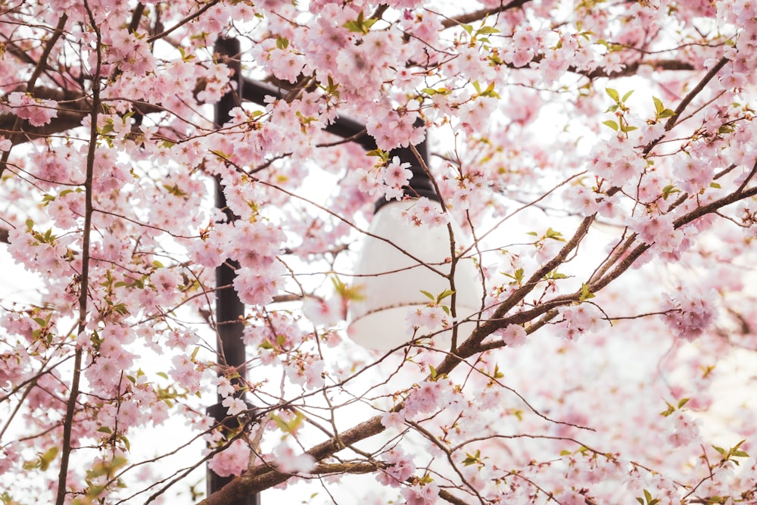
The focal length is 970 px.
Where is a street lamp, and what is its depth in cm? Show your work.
Pixel: (411, 271)
Endpoints: (403, 344), (420, 144)
Span in the image = sqrt((420 - 403)**2 + (344 - 144)**2) = 201 px
Real span ~ 60.0 cm
Depth = focal length * real span / span in the image = 970 * 60.0 / 201 = 289.6 cm
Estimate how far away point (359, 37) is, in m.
2.224
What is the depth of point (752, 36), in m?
2.470
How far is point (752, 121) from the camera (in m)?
2.505
